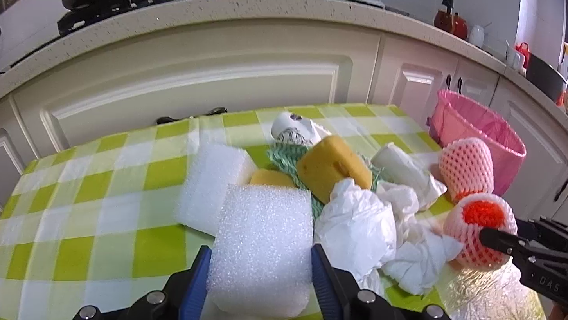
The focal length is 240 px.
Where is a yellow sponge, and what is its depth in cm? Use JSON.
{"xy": [263, 177], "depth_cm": 24.0}
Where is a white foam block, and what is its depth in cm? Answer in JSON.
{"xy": [218, 166], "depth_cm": 21.8}
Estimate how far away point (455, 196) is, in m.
0.243
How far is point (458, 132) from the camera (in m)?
0.306
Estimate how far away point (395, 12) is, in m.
0.672
